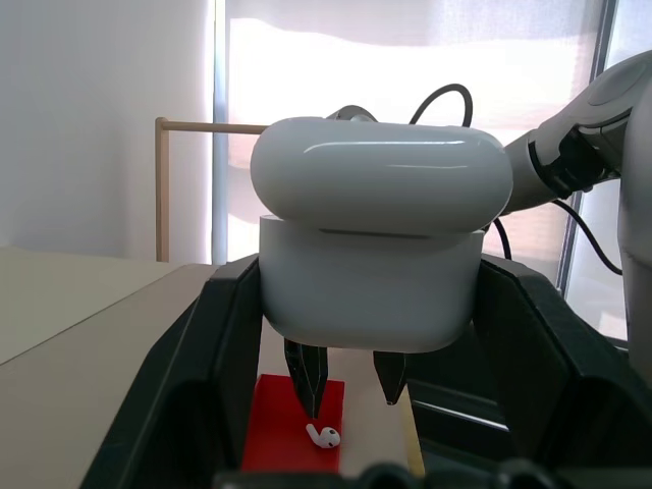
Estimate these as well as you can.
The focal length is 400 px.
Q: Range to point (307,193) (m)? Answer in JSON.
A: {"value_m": 0.076}
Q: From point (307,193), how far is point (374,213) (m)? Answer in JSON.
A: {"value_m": 0.014}
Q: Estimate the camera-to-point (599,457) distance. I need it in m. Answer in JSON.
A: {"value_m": 0.064}
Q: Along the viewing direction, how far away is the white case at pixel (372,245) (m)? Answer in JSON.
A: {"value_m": 0.085}
